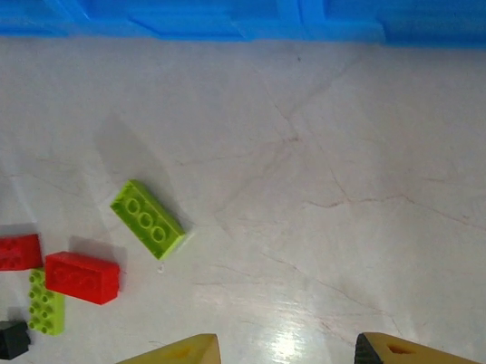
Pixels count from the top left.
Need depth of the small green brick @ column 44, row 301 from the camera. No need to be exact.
approx. 33 centimetres
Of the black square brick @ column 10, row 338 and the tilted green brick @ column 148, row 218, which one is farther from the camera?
the black square brick
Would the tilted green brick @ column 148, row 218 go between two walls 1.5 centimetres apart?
no
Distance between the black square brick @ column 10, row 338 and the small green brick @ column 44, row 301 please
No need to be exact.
approx. 6 centimetres
